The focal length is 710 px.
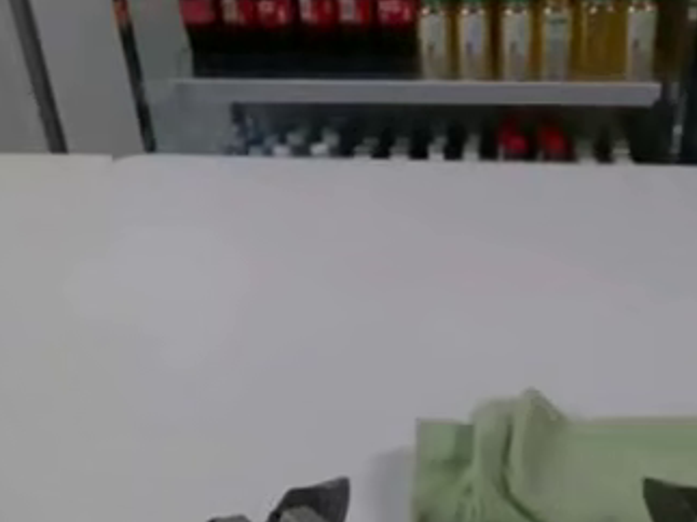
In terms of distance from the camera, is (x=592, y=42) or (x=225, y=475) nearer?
(x=225, y=475)

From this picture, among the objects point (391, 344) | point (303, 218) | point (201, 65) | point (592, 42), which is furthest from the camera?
point (201, 65)

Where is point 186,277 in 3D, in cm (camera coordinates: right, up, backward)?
(-10.0, -1.1, -47.1)

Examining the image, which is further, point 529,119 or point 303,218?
point 529,119

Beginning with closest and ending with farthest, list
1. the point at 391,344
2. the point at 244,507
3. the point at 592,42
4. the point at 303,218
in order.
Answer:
the point at 244,507 < the point at 391,344 < the point at 303,218 < the point at 592,42

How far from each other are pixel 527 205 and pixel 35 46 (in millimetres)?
1857

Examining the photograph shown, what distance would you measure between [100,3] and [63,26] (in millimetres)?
129

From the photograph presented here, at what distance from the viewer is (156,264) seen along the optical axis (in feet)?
1.607

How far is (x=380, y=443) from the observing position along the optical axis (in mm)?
309

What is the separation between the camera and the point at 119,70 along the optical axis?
2076 mm

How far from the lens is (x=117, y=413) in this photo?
34.7cm

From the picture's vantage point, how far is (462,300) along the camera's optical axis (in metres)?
0.416

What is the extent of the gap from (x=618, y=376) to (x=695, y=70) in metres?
0.967

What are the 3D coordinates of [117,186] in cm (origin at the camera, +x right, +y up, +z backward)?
(-18.7, 6.0, -63.1)

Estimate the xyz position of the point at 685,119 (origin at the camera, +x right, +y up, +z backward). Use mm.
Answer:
(567, 240, -1150)

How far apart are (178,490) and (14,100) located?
83.30 inches

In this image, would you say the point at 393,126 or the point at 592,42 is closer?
the point at 592,42

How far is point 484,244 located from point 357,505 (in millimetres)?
251

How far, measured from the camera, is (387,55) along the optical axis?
1339 millimetres

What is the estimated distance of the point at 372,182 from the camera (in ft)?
1.983

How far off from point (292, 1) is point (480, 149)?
0.437 meters

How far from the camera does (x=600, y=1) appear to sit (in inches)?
48.14

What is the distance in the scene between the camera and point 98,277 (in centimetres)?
47.9
